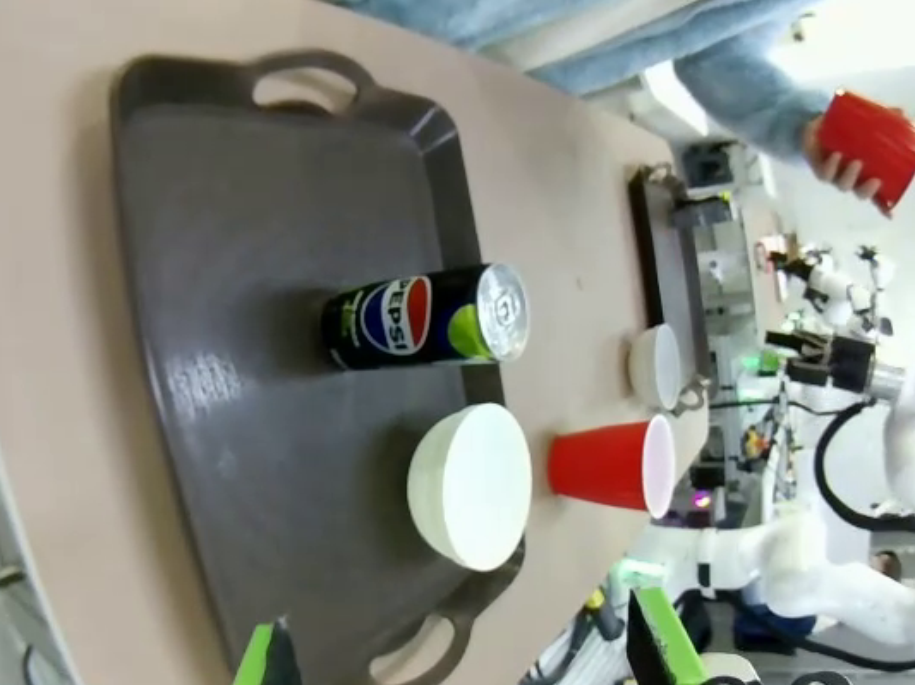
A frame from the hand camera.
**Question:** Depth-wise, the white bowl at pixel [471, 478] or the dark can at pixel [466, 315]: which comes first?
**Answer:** the dark can

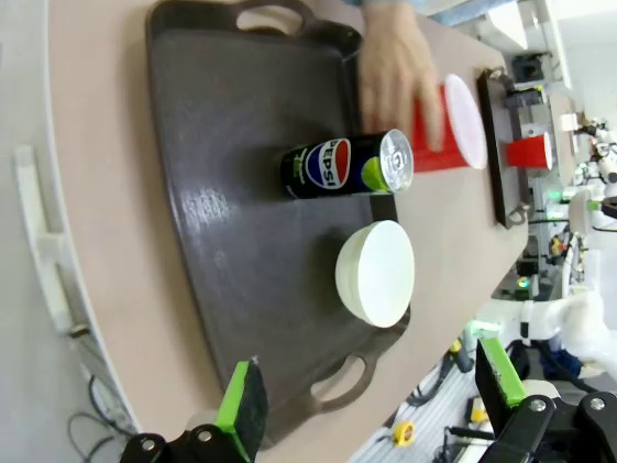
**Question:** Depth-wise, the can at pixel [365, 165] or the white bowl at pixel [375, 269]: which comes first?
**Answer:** the can

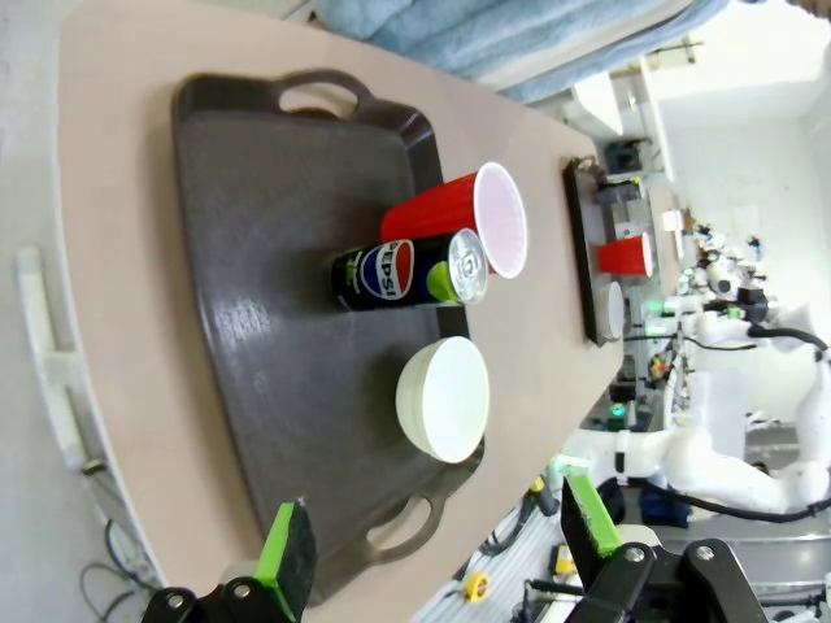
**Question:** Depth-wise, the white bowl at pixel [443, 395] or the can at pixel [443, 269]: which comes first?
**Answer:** the can

